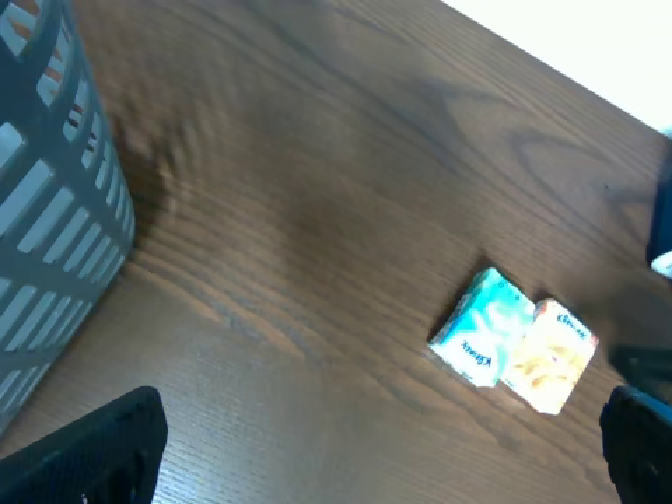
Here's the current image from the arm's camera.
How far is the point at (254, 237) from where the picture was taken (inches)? ~13.5 in.
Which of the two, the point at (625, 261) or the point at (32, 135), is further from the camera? The point at (625, 261).
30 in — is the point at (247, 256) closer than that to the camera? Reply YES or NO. YES.
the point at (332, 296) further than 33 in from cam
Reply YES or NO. NO.
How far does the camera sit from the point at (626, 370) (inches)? ~14.5 in.
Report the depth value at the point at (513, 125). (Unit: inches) ~16.1 in.
